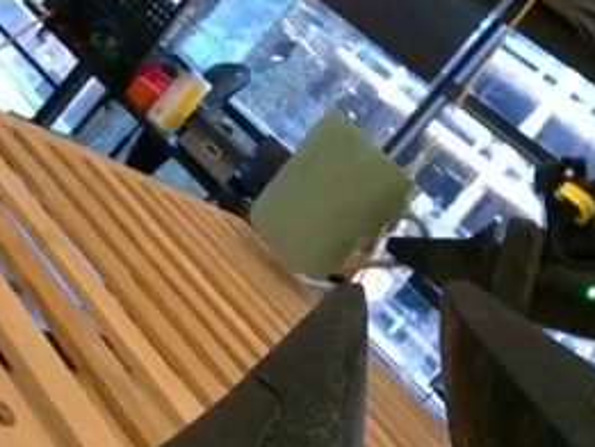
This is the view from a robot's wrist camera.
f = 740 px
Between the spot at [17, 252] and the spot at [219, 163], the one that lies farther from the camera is the spot at [219, 163].
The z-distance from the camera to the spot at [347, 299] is 0.10 m.
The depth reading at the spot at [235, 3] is 3.53 m.
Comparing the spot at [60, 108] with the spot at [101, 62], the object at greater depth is the spot at [60, 108].
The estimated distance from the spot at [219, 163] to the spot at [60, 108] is 0.92 m.
